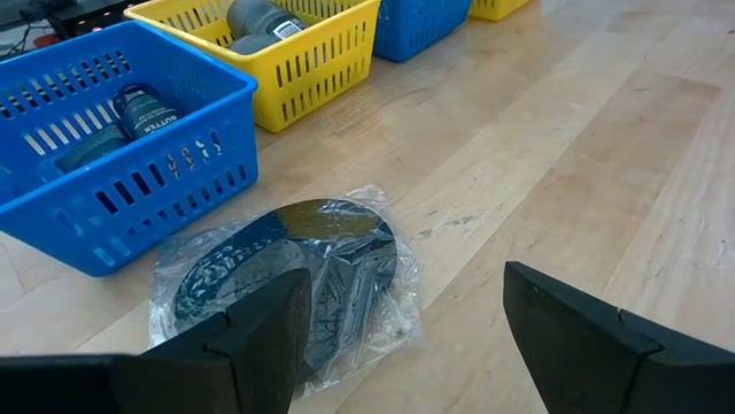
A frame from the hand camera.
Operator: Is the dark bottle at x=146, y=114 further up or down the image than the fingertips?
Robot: Up.
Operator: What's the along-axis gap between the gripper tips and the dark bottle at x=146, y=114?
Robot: 12.7 cm.
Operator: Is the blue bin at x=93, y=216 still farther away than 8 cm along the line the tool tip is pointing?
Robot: No.
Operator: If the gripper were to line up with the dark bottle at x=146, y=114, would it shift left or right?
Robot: Left.
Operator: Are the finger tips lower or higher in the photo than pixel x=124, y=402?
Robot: Higher.
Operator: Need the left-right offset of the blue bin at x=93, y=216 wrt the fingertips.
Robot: Left: 12.1 cm.
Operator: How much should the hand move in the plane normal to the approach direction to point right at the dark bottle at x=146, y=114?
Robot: Left: 14.3 cm; up: 3.5 cm.
